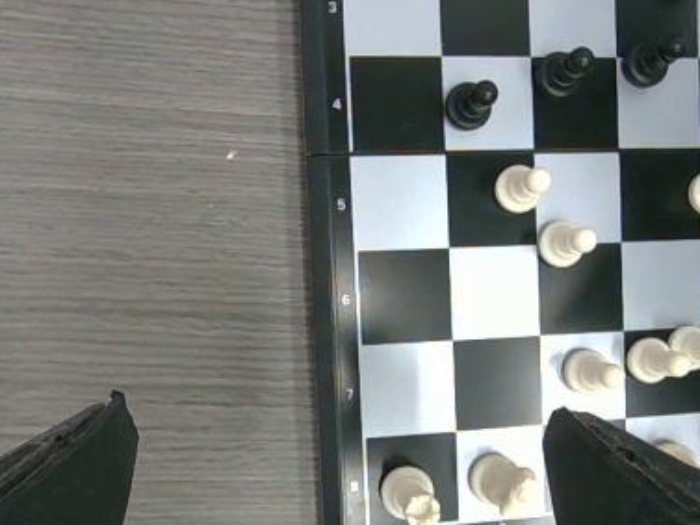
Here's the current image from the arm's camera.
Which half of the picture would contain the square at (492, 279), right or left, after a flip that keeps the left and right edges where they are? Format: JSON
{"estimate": "right"}
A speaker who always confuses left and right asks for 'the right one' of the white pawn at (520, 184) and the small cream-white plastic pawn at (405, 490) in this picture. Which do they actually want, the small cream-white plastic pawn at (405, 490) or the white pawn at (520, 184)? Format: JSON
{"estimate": "the small cream-white plastic pawn"}
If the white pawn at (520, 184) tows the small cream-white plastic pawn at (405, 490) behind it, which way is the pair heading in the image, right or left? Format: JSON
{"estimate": "right"}
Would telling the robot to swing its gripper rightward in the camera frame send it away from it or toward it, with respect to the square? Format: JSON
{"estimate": "toward it"}
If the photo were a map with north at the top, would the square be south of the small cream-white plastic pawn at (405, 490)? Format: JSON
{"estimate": "no"}
